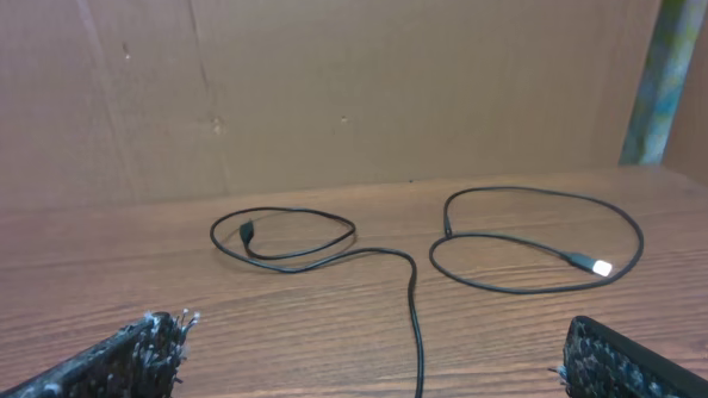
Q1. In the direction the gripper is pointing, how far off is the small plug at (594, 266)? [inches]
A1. 10.6

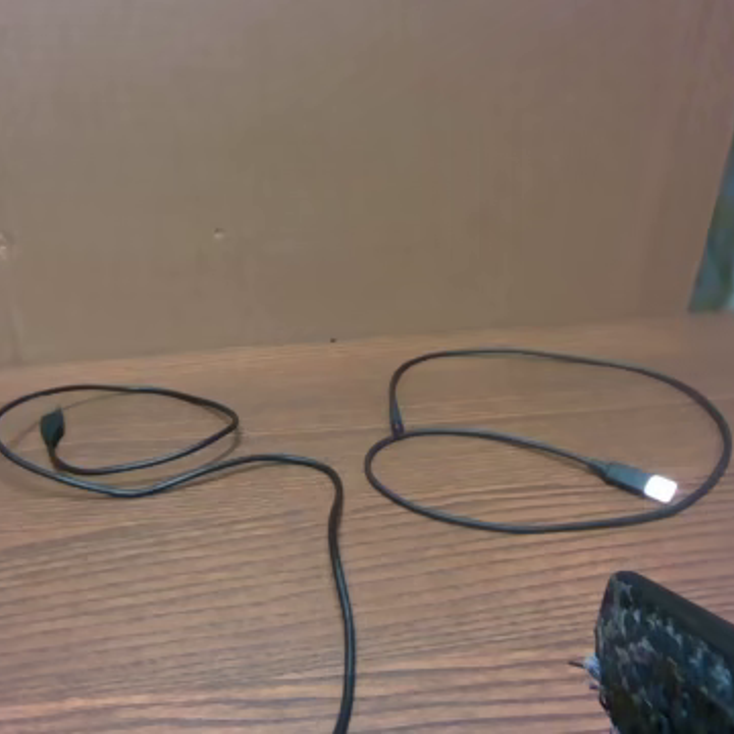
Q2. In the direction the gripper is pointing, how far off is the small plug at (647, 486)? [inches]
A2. 10.6

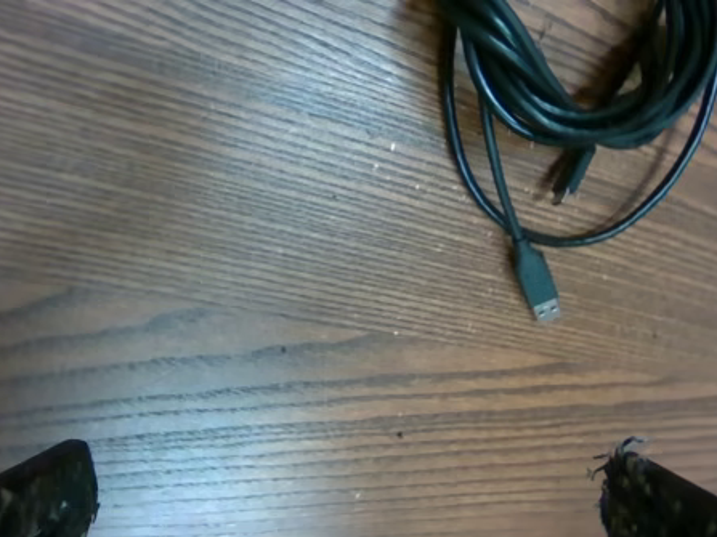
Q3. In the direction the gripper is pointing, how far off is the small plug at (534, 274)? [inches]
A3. 5.7

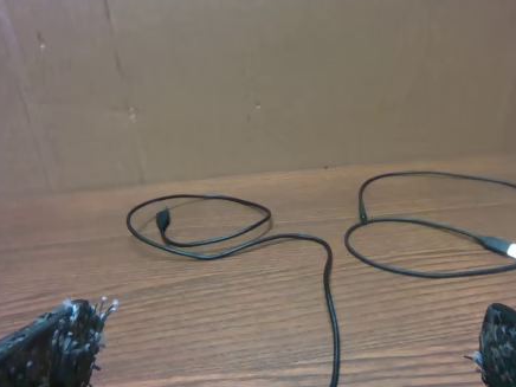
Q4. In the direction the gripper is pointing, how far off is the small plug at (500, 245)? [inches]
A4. 10.8

